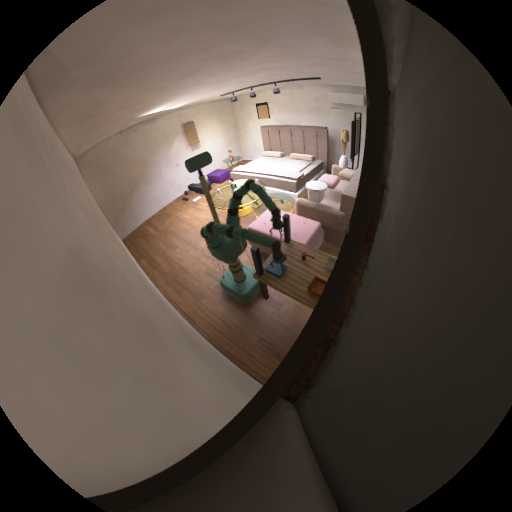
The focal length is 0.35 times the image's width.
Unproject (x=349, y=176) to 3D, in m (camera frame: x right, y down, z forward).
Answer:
(1.756, -1.493, 2.810)

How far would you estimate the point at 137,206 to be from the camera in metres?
4.127

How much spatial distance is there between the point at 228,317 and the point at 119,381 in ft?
7.147

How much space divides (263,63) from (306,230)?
7.639 ft

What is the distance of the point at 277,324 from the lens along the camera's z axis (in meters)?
2.023

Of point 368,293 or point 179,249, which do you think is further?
point 179,249

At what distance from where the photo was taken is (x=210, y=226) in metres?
1.347

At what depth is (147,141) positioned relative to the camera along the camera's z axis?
350.9 cm

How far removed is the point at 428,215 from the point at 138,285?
1.358 m

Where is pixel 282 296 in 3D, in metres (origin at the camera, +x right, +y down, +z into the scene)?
(0.346, 0.528, 2.274)

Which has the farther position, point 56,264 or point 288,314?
point 288,314

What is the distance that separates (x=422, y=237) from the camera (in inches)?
13.31

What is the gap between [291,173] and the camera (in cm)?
360.8

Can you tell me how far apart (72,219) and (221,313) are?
208.3 centimetres

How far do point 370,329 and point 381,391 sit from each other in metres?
0.404

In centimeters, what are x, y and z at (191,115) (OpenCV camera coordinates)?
(-199.4, -434.3, 407.0)

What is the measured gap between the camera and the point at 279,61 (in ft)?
3.940

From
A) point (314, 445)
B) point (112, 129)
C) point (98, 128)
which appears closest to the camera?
point (314, 445)

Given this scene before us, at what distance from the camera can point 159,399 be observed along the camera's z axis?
0.493 ft

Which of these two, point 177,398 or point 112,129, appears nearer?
point 177,398

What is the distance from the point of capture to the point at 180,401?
187 mm

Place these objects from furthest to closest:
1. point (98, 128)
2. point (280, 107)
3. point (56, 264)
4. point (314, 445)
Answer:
point (280, 107) → point (98, 128) → point (314, 445) → point (56, 264)

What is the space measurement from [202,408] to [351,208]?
2486 mm
